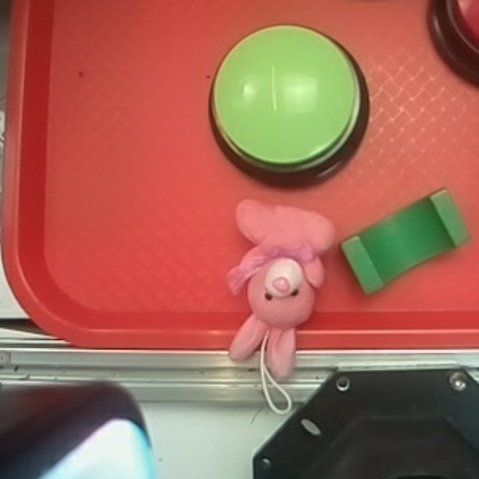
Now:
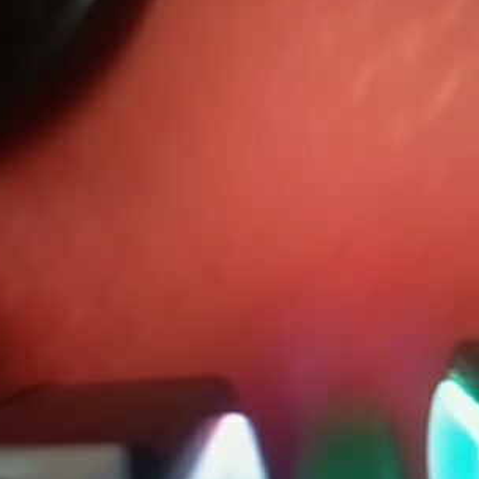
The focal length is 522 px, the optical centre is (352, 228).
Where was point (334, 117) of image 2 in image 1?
[419, 161]
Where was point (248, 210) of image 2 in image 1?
[401, 186]
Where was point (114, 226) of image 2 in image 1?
[366, 194]
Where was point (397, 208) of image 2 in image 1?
[437, 181]
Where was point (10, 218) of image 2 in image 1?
[336, 196]
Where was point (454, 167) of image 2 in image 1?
[449, 169]
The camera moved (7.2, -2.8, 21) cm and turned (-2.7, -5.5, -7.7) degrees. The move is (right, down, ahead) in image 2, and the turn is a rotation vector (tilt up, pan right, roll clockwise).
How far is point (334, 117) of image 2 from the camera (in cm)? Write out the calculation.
In image 1: (419, 161)
Lens distortion: small
With the camera's turn undone = (419, 161) rotated by (2.7, 5.5, 7.7) degrees = (482, 148)
Parallax in x = 482 - 334 = 148 px
Pixels from centre = 482 - 352 = 130 px
Depth = (focal length · move right - pixels from centre · move ahead) / parallax = (522 · 7.2 - 130 · 21) / 148 = (3758.4 - 2730) / 148 = 1028.4 / 148 = 6.9 cm
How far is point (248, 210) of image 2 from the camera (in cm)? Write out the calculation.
In image 1: (401, 186)
Lens distortion: small
With the camera's turn undone = (401, 186) rotated by (2.7, 5.5, 7.7) degrees = (459, 171)
Parallax in x = 459 - 248 = 211 px
Pixels from centre = 459 - 352 = 107 px
Depth = (focal length · move right - pixels from centre · move ahead) / parallax = (522 · 7.2 - 107 · 21) / 211 = (3758.4 - 2247) / 211 = 1511.4 / 211 = 7.2 cm
